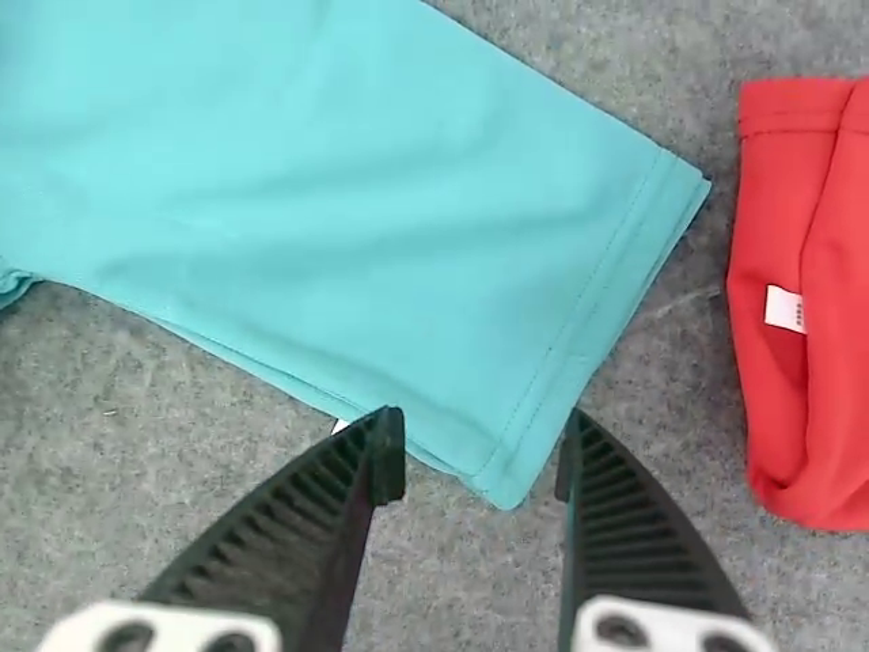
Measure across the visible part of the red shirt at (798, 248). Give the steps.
Physical size ≈ 15.2 cm
Edge pixels: (798, 79), (798, 520)
Apparent size = 520 − 79 = 441 px
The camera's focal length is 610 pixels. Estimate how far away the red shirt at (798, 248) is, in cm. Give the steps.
Depth = focal length × physical size / apparent size = 610 × 15.2 / 441 = 21.0 cm
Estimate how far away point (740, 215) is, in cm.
22.3
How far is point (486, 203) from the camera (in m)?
0.23
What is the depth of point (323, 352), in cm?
21.9
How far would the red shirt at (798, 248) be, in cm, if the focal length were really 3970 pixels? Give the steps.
Depth = focal length × physical size / apparent size = 3970 × 15.2 / 441 = 136.8 cm
